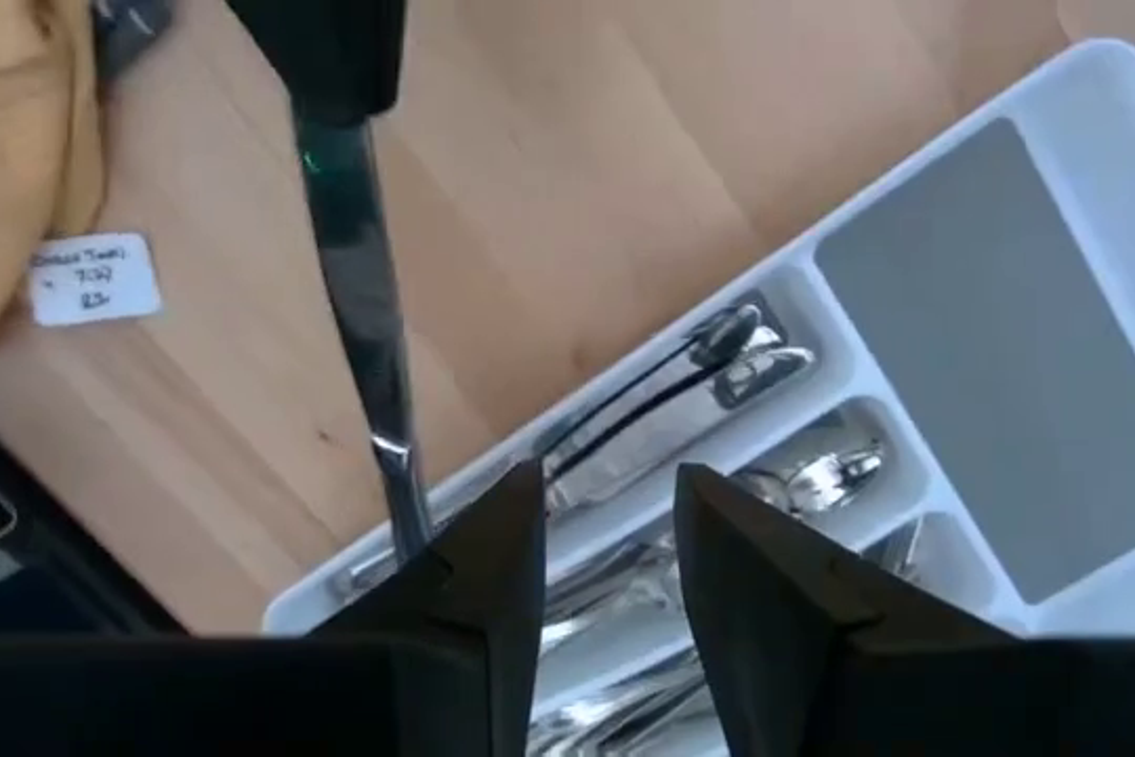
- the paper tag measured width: 0.036 metres
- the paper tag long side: 0.050 metres
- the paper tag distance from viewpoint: 0.284 metres
